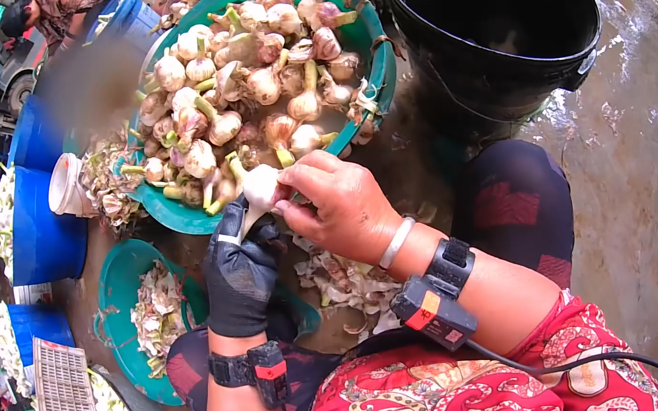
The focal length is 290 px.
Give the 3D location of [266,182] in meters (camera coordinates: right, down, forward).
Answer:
(-0.061, -0.022, 0.281)

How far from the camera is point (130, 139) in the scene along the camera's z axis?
0.528 metres

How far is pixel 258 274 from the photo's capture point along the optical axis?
0.297m

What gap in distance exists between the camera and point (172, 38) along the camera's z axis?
1.715 ft

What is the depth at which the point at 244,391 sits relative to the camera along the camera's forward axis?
256 millimetres

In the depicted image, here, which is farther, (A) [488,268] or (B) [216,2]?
(B) [216,2]

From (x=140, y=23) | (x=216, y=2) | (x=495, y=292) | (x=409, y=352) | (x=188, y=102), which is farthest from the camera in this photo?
(x=140, y=23)

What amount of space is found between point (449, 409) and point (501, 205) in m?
0.190

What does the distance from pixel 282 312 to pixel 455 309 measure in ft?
1.494

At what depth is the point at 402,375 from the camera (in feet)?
0.739

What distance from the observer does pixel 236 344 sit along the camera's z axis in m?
0.270

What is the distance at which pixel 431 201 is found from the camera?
2.203ft

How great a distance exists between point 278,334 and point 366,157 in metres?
0.484

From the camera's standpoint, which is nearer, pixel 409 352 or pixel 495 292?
pixel 495 292

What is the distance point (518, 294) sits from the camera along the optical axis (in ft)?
0.658

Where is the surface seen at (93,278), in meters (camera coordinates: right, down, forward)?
(-1.227, 0.350, 1.114)

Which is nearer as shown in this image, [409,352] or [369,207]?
[369,207]

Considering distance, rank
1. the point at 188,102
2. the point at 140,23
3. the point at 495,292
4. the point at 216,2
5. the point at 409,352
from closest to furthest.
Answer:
the point at 495,292 → the point at 409,352 → the point at 188,102 → the point at 216,2 → the point at 140,23

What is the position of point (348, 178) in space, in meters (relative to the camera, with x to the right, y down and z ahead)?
(0.015, -0.021, 0.233)

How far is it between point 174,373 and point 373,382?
0.309 m

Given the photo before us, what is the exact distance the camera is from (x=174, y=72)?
1.365ft

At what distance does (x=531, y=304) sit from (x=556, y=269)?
7.1 centimetres

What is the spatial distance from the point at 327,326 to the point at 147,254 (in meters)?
0.652
